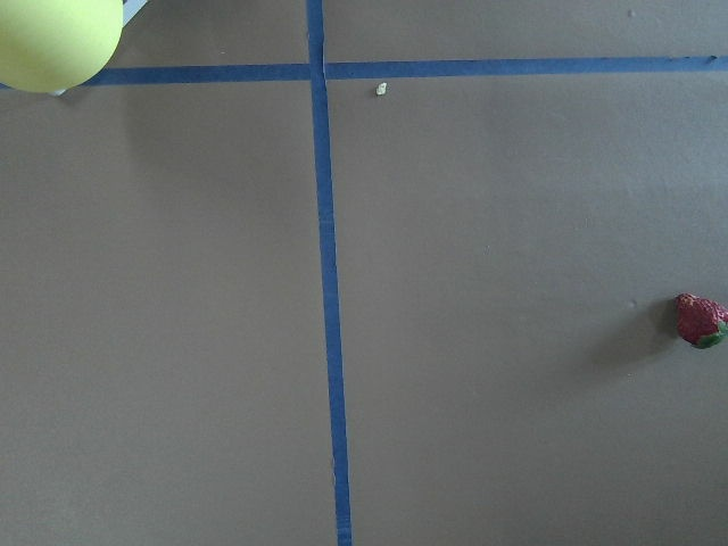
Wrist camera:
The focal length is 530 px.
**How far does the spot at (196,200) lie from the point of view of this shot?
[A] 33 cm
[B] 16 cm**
A

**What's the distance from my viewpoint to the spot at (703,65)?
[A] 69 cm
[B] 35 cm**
B

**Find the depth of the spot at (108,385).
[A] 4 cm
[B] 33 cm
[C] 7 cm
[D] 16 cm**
B

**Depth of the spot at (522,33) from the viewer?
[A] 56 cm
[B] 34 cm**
B

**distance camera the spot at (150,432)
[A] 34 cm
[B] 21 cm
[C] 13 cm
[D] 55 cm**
A

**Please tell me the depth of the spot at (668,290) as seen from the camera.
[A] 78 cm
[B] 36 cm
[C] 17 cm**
B

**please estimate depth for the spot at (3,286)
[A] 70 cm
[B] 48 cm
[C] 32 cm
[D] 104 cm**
C

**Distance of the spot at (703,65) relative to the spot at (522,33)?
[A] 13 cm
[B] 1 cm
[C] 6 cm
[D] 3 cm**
A

